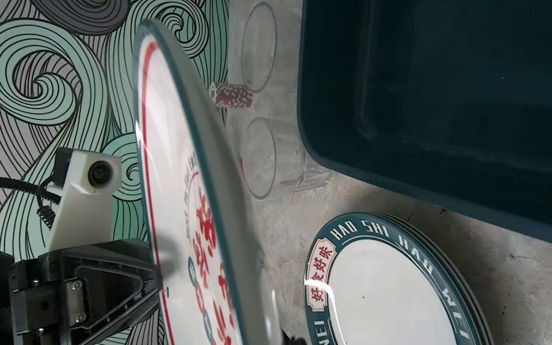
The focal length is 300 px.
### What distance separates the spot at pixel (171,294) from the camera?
approx. 19.6 cm

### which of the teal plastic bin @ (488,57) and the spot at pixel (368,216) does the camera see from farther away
the spot at pixel (368,216)

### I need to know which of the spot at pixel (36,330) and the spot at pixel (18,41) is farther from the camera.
the spot at pixel (18,41)

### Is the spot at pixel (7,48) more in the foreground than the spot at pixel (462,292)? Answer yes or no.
no

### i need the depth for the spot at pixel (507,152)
approx. 19.6 cm

